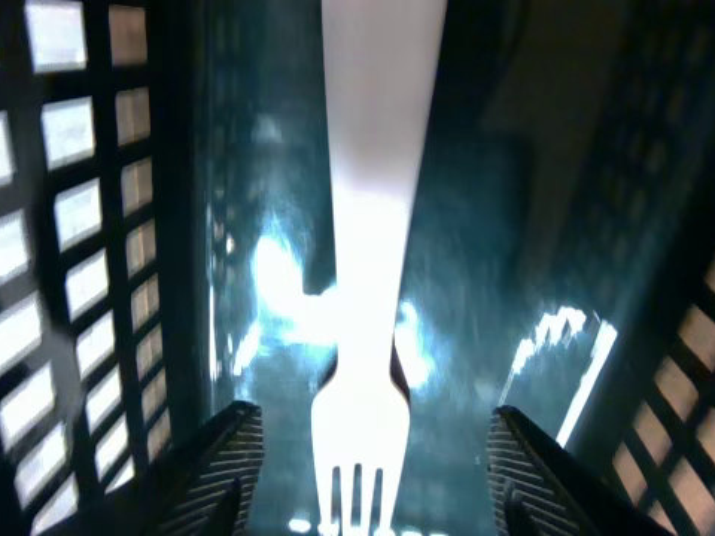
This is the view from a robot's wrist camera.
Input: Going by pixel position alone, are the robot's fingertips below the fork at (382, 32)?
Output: Yes.
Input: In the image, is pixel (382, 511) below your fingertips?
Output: Yes.
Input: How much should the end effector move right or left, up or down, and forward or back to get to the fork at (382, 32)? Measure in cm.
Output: Move the gripper 0.2 centimetres right, 7.3 centimetres up and 1.6 centimetres forward.
